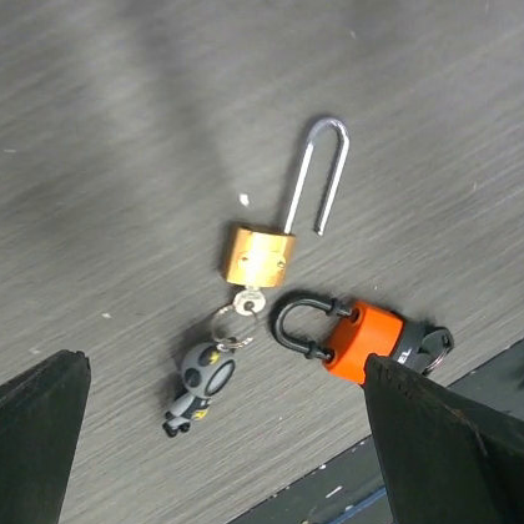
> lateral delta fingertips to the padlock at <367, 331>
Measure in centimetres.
The lateral shift required before the jaws line up with the padlock at <367, 331> is 7.2 centimetres to the right.
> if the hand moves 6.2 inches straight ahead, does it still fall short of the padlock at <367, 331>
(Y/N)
N
